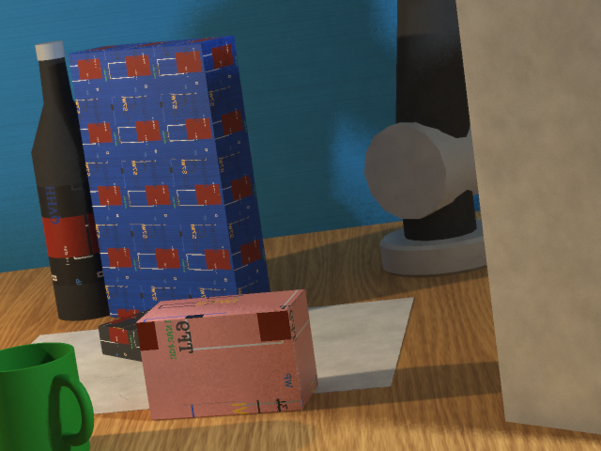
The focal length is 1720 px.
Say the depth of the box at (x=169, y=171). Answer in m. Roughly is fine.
About 1.8 m.
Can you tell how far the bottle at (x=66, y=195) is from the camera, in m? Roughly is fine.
About 1.8 m.
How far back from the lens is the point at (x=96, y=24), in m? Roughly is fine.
About 2.2 m.
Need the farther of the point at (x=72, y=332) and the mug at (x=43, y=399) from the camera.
The point at (x=72, y=332).
